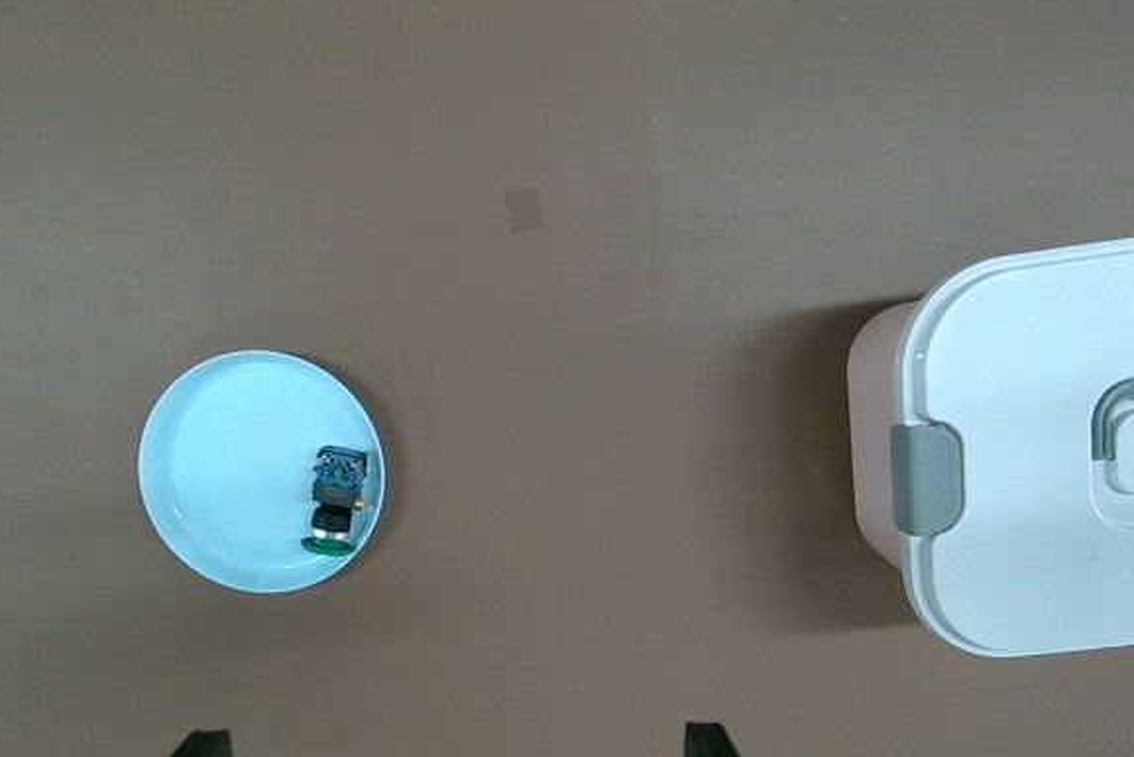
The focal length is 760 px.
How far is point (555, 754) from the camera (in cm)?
62.2
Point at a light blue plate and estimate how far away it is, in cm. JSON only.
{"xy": [236, 433], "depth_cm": 58.0}
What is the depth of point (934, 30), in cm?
53.9
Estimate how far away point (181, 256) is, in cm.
56.1
